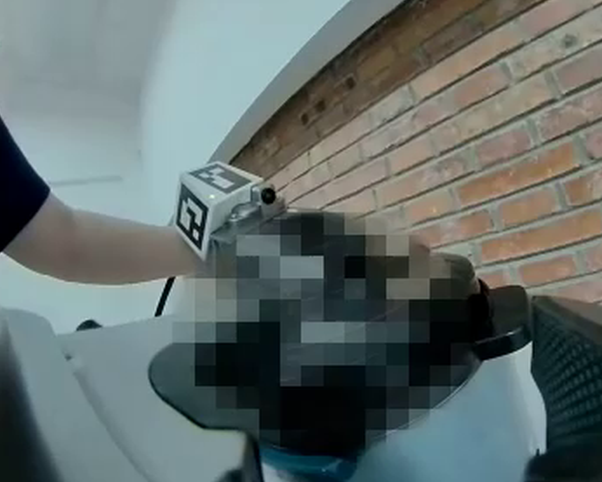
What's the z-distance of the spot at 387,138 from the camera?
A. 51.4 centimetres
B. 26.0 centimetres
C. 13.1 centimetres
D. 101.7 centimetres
A.

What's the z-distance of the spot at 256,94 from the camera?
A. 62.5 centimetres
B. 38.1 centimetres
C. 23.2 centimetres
A.

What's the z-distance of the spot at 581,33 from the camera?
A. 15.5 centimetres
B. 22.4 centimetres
A.

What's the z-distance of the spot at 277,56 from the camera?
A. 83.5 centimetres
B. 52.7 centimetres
B.

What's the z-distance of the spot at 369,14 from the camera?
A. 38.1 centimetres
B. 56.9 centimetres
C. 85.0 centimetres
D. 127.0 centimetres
A.

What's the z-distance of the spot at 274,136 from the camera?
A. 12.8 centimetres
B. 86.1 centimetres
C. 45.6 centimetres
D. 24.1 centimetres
B.

